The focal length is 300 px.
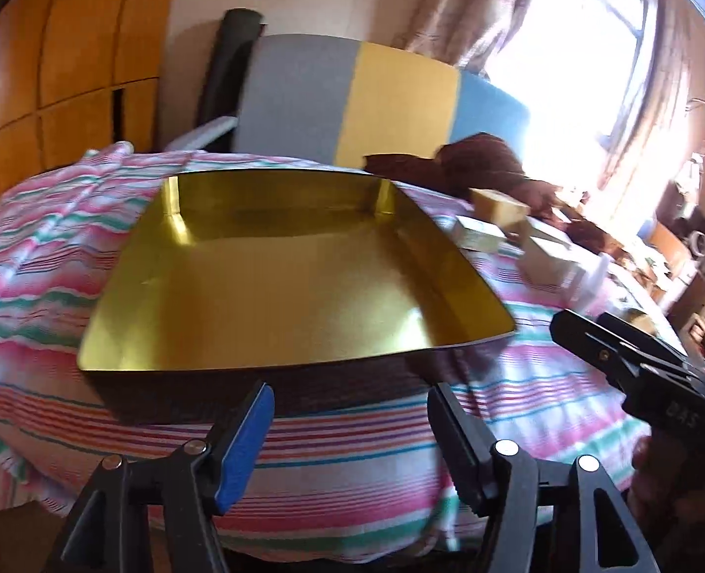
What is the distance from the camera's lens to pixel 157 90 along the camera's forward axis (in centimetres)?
96.3

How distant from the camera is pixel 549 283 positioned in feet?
1.310

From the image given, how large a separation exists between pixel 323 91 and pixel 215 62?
0.456m

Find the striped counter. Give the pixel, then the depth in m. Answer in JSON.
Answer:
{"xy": [356, 435], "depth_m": 0.164}

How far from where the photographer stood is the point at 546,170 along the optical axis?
121.0cm

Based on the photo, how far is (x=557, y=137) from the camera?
3.601ft

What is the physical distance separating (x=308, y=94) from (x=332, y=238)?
834 millimetres

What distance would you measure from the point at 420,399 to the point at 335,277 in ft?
0.445

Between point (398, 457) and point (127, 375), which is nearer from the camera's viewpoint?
point (127, 375)

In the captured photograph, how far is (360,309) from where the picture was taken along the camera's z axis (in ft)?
0.827

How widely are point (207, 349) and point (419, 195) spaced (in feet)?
1.463

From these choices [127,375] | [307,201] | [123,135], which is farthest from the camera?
[123,135]

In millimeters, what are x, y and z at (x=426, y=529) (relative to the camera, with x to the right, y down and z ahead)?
(44, 138, 128)

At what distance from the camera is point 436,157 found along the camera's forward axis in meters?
0.613

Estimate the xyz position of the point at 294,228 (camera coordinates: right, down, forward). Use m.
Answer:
(-0.064, -0.066, 0.331)

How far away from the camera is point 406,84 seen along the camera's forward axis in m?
0.888

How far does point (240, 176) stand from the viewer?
0.324 metres

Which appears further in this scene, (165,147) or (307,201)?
(165,147)
